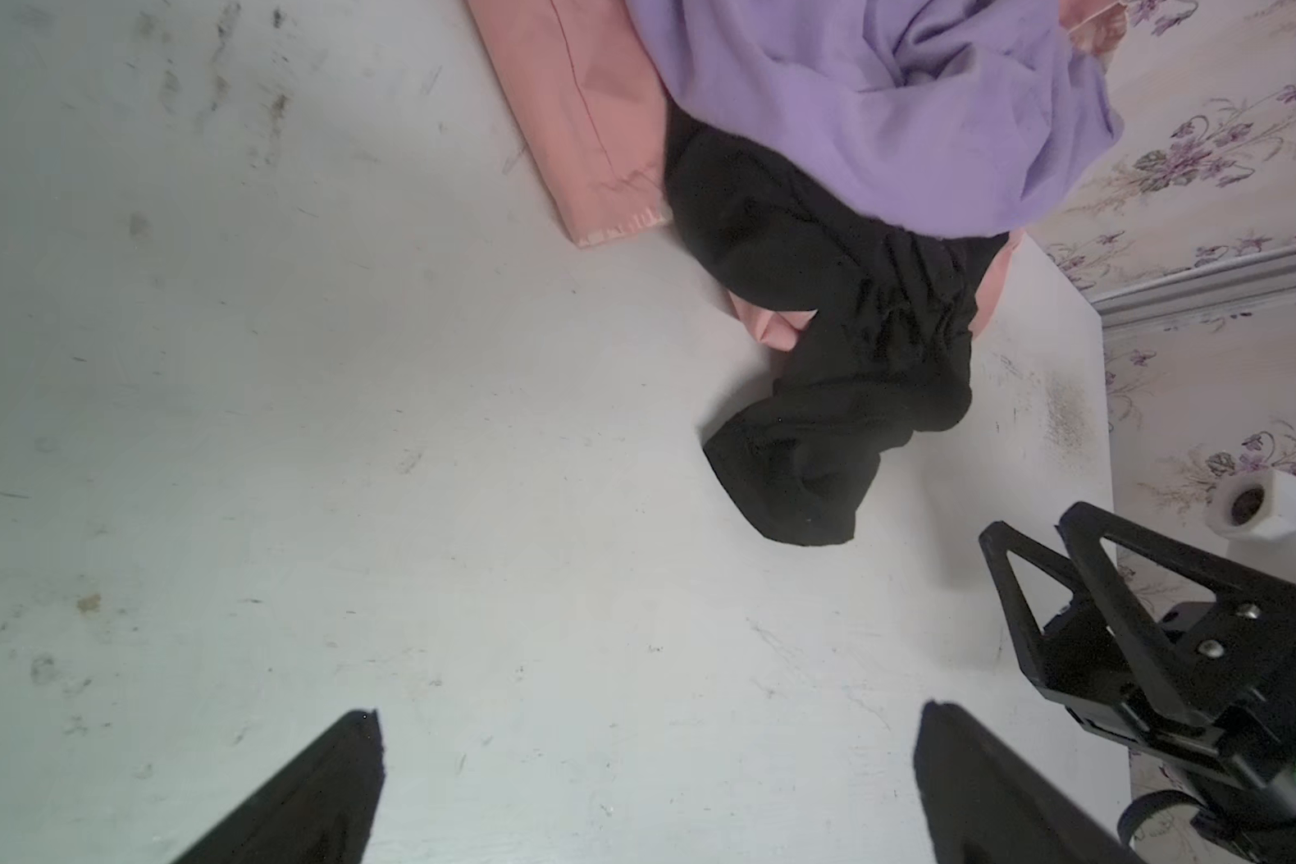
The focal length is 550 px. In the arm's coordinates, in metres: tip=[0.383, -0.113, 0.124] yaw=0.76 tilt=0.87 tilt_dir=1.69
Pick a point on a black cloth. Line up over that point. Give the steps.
Black cloth: pixel (874, 383)
Where the gripper would land: (451, 644)
Error right in the image ≈ 0.196 m
Error up in the image ≈ 0.105 m
Image right, in the arm's axes = (cos(yaw), sin(yaw)) = (cos(0.76), sin(0.76)) = (0.725, 0.689)
Image up, in the arm's axes = (-sin(yaw), cos(yaw)) = (-0.689, 0.725)
Move = error right × image right + error up × image up = 0.196 × (0.725, 0.689) + 0.105 × (-0.689, 0.725) = (0.070, 0.211) m
New position = tip + move = (0.383, -0.113) + (0.070, 0.211) = (0.453, 0.098) m
Length of the move = √(0.070² + 0.211²) = 0.222 m
Lined up already (within 0.02 m)? 0.222 ≥ 0.02, so no
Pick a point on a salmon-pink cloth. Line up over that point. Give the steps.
Salmon-pink cloth: pixel (579, 83)
Where the gripper would land: (451, 644)
Error right in the image ≈ 0.028 m
Error up in the image ≈ 0.197 m
Image right, in the arm's axes = (cos(yaw), sin(yaw)) = (cos(0.76), sin(0.76)) = (0.725, 0.689)
Image up, in the arm's axes = (-sin(yaw), cos(yaw)) = (-0.689, 0.725)
Move = error right × image right + error up × image up = 0.028 × (0.725, 0.689) + 0.197 × (-0.689, 0.725) = (-0.115, 0.162) m
New position = tip + move = (0.383, -0.113) + (-0.115, 0.162) = (0.268, 0.049) m
Length of the move = √((-0.115)² + 0.162²) = 0.199 m
Lined up already (within 0.02 m)? 0.199 ≥ 0.02, so no
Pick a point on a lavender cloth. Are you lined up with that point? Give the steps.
Lavender cloth: pixel (880, 55)
Where the gripper would land: (451, 644)
Error right in the image ≈ 0.155 m
Error up in the image ≈ 0.236 m
Image right, in the arm's axes = (cos(yaw), sin(yaw)) = (cos(0.76), sin(0.76)) = (0.725, 0.689)
Image up, in the arm's axes = (-sin(yaw), cos(yaw)) = (-0.689, 0.725)
Move = error right × image right + error up × image up = 0.155 × (0.725, 0.689) + 0.236 × (-0.689, 0.725) = (-0.050, 0.278) m
New position = tip + move = (0.383, -0.113) + (-0.050, 0.278) = (0.333, 0.165) m
Length of the move = √((-0.050)² + 0.278²) = 0.282 m
Lined up (within 0.02 m)? 0.282 ≥ 0.02, so no
